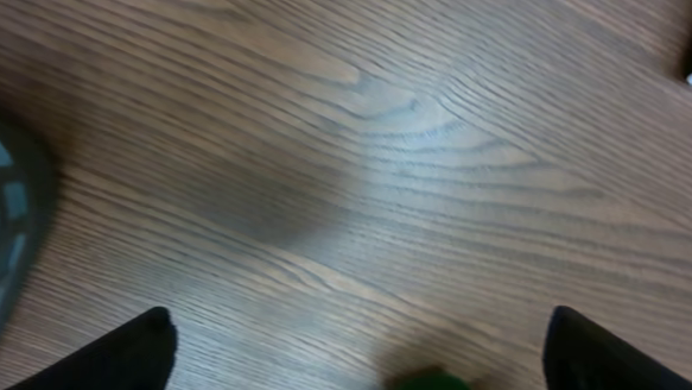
**Question:** i need the depth for the point at 128,32
Answer in a sentence.
**Answer:** The point at 128,32 lies at roughly 215 millimetres from the camera.

**Question:** In this picture, how far from the camera is the point at 150,239? Answer in a sentence.
**Answer:** The z-distance from the camera to the point at 150,239 is 240 millimetres.

**Question:** Is the distance from the camera to the point at 215,138 smaller than the distance from the camera to the point at 529,319?
**Answer:** No

**Question:** distance camera the point at 166,287
Answer in a sentence.
**Answer:** The z-distance from the camera to the point at 166,287 is 247 millimetres.

**Question:** If you measured straight from the point at 591,215 to the point at 215,138 with a ruler, what would you get? Answer in a sentence.
**Answer:** In the real scene, the point at 591,215 and the point at 215,138 are separated by 257 millimetres, point to point.

**Question:** The point at 591,215 is less than 600 millimetres from camera, true?
**Answer:** Yes

